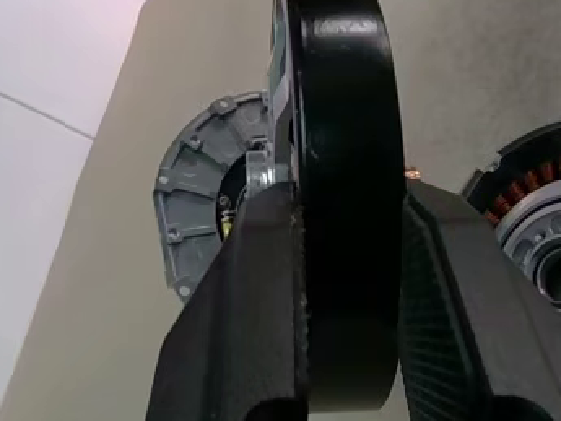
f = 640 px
Which is closest to the camera between point [522, 330] and the spoked rotor at [343, 156]? Answer: Point [522, 330] is nearer.
How far are point [174, 351] and the spoked rotor at [343, 156] from each other, in m? Answer: Around 0.04 m.
From the camera's point of view, is point [278, 308] more than 0.03 m away? Answer: yes
Estimate how far from the lens point [174, 351] is. (in m) Answer: I'd estimate 0.07 m.
Next: point [205, 243] or point [552, 337], which is closer to the camera? Answer: Point [552, 337] is in front.
how far away is point [221, 168] from the camera in this shot
(in m) Answer: Looks like 0.18 m.
Please report the distance between the lens and point [181, 234]. (in m) Answer: Roughly 0.17 m from the viewpoint.
